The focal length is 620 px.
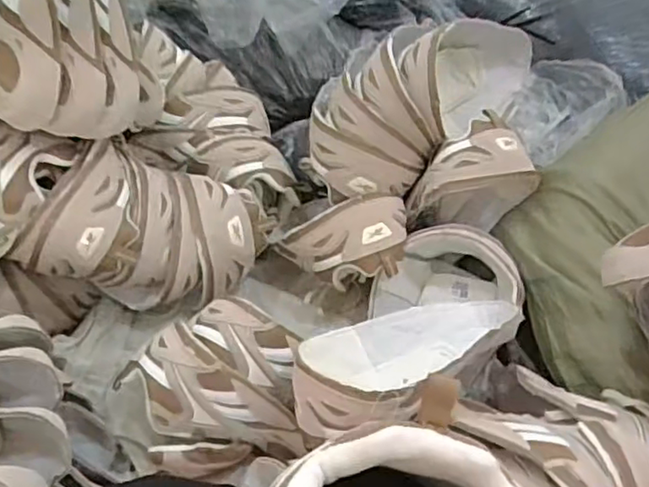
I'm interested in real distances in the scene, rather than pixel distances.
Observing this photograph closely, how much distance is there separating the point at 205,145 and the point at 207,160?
0.02m

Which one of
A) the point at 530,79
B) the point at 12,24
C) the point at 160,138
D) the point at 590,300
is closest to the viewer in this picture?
the point at 12,24

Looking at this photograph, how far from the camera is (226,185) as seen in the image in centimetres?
79.1

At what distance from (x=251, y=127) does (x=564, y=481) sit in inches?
23.09

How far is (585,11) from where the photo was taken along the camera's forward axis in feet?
3.16

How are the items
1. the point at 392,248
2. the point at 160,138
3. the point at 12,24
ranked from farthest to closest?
the point at 160,138, the point at 392,248, the point at 12,24

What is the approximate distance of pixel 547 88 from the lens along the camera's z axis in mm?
906

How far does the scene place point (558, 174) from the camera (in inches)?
30.20

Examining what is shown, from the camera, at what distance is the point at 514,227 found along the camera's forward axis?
0.78 m

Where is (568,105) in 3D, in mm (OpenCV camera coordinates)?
(352, -200, 876)

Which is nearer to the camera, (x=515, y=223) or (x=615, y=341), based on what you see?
(x=615, y=341)

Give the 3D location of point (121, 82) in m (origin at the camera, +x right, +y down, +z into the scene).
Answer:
(-0.218, -0.173, 0.672)

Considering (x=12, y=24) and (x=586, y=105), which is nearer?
(x=12, y=24)

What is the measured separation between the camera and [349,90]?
0.73 m

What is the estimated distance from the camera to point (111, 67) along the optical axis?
25.93 inches

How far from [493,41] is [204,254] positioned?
0.49m

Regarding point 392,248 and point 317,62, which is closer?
point 392,248

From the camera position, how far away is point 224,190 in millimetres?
782

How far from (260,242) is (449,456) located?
21.14 inches

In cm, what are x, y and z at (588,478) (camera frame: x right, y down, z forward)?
(20.6, 18.3, 47.4)

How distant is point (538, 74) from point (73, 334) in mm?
754

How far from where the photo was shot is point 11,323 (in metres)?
0.64

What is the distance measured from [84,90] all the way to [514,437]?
527mm
